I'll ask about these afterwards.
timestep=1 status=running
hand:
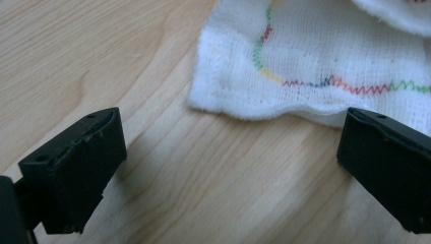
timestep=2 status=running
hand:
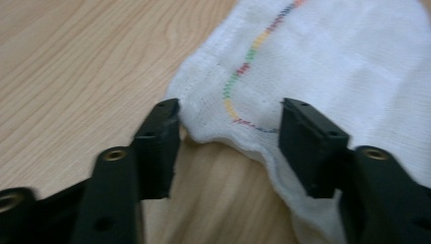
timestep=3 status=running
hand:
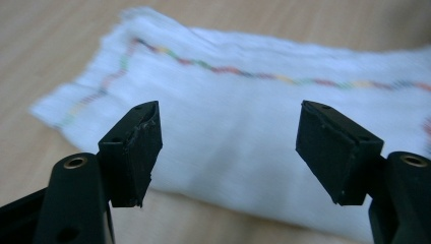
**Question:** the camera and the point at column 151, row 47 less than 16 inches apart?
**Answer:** yes

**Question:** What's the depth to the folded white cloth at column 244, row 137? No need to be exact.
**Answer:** About 6 inches.

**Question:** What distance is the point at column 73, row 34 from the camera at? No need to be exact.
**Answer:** Looks like 9 inches.

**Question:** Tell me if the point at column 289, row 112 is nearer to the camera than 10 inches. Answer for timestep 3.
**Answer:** yes

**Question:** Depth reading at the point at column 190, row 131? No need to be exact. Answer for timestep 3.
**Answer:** Around 6 inches.

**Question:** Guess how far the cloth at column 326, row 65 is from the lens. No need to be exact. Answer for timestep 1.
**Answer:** Close to 4 inches.

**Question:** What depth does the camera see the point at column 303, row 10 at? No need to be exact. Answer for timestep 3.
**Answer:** The depth is 8 inches.

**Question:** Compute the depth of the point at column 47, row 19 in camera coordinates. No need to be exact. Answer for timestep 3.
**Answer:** Its depth is about 9 inches.

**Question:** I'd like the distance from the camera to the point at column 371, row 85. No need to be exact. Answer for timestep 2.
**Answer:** Close to 4 inches.

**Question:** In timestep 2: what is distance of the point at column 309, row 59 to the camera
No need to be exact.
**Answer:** Maybe 4 inches.

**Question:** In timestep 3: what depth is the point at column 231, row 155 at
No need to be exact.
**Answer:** The point at column 231, row 155 sits about 6 inches away.

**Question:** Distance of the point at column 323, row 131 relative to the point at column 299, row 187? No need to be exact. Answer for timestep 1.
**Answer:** Estimated: 1 inch.

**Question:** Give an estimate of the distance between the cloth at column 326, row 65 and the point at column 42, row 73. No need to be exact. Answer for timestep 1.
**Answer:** 6 inches

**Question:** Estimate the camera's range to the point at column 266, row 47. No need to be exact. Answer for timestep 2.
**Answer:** Around 4 inches.

